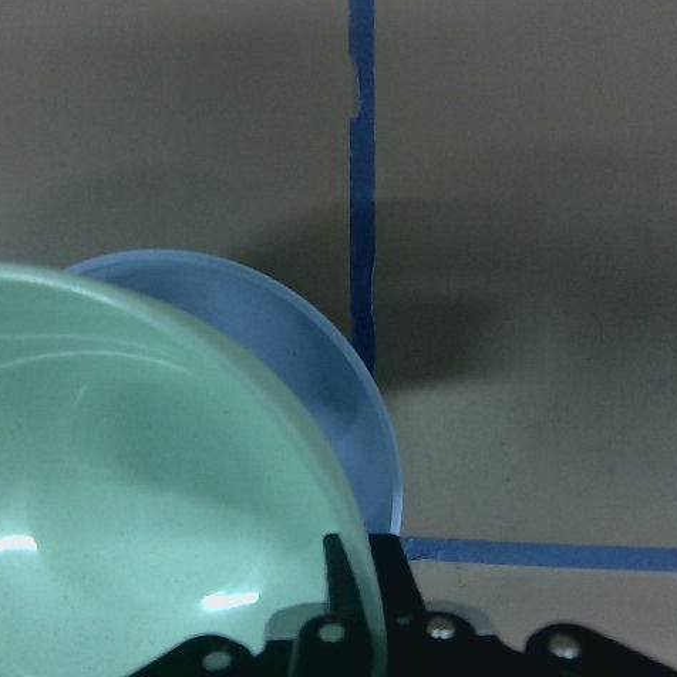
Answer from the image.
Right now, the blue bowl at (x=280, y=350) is one hundred thirteen millimetres from the gripper tips.
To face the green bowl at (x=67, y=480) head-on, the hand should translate seventy-nine millimetres to the left and seventeen millimetres up.
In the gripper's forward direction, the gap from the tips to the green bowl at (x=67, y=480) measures nineteen millimetres.
